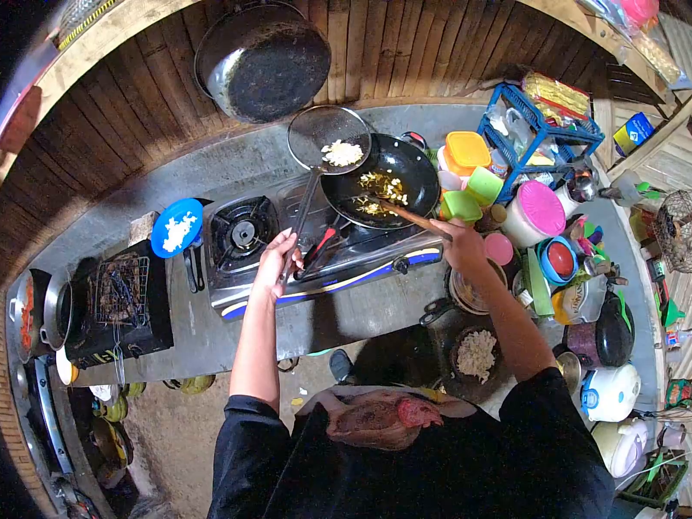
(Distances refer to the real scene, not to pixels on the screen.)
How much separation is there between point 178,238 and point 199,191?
177mm

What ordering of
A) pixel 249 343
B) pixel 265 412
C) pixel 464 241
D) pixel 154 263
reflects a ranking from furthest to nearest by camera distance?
pixel 154 263 → pixel 464 241 → pixel 249 343 → pixel 265 412

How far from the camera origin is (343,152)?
646 mm

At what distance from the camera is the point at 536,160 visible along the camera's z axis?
69.1 cm

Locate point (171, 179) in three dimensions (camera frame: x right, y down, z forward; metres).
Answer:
(-0.572, -0.263, 0.701)

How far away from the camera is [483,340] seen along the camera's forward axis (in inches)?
28.04

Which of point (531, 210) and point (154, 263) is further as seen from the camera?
point (154, 263)

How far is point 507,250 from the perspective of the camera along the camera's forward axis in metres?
0.757

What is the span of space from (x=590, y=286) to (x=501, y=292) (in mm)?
544

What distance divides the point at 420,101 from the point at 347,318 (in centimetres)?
70.8

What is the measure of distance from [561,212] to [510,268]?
0.918 ft

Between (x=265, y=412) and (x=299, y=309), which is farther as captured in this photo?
(x=299, y=309)

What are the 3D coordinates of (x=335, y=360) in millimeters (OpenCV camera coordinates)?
(-61, 532, 1336)

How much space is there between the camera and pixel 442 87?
2.136ft

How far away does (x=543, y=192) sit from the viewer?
69.4 cm

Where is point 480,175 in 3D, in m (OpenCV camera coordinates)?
(0.431, -0.279, 0.755)

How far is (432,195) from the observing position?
0.661 meters

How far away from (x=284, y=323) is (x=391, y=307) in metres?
0.328

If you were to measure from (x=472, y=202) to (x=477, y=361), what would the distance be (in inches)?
19.34

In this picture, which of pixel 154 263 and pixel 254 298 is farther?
pixel 154 263

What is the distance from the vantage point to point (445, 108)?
2.407 feet

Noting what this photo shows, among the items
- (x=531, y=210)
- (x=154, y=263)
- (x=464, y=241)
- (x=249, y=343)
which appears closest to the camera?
(x=249, y=343)

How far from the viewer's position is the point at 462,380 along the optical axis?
2.259 feet
